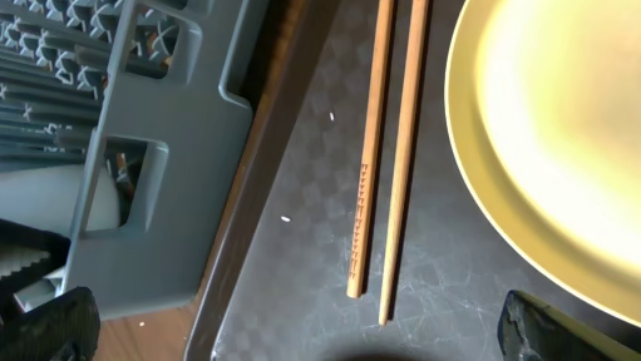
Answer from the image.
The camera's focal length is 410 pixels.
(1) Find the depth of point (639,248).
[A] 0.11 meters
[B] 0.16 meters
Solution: [B] 0.16 meters
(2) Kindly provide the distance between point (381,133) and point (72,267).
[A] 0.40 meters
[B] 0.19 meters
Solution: [B] 0.19 meters
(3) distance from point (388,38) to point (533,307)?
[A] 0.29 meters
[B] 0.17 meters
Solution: [B] 0.17 meters
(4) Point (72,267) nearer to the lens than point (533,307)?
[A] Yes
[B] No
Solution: [B] No
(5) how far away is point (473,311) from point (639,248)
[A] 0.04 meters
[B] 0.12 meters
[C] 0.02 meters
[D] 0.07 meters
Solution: [D] 0.07 meters
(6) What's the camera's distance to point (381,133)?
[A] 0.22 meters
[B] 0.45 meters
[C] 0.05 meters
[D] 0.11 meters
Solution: [A] 0.22 meters
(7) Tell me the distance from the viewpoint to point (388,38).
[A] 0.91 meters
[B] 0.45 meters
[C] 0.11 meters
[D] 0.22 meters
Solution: [D] 0.22 meters
